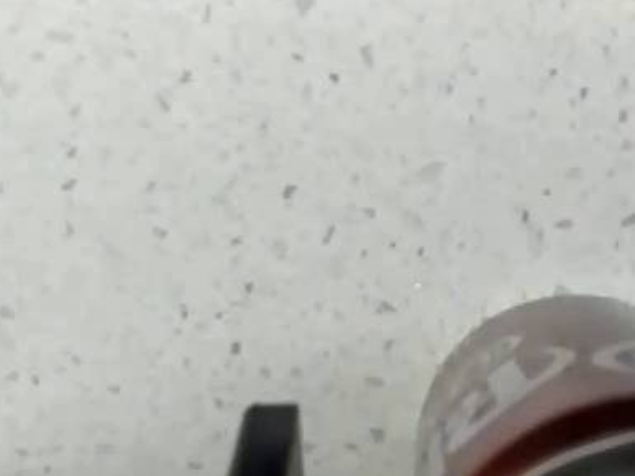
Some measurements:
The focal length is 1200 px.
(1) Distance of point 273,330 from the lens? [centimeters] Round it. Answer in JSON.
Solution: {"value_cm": 24}
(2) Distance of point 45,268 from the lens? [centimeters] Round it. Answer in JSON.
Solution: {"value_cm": 24}
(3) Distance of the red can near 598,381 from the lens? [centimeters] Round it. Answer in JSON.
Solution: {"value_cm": 14}
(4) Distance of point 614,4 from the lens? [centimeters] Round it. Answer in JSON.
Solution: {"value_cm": 23}
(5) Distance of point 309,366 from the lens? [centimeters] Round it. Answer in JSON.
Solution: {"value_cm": 24}
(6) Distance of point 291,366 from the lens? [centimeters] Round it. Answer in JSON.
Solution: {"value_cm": 24}
